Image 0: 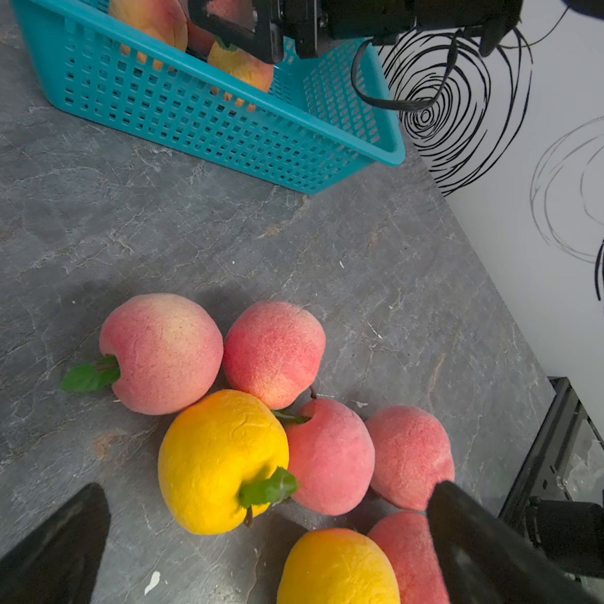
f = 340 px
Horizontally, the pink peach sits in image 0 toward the left.
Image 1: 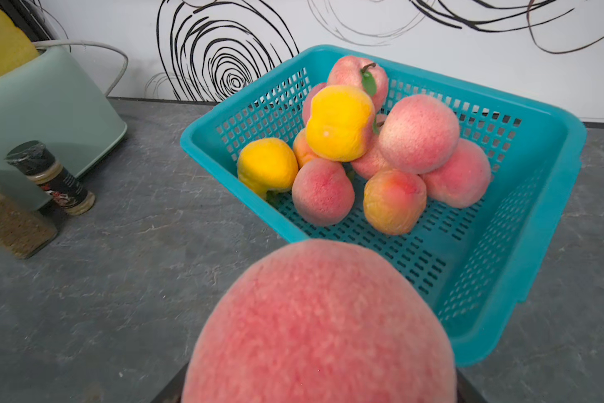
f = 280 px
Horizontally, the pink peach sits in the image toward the right.
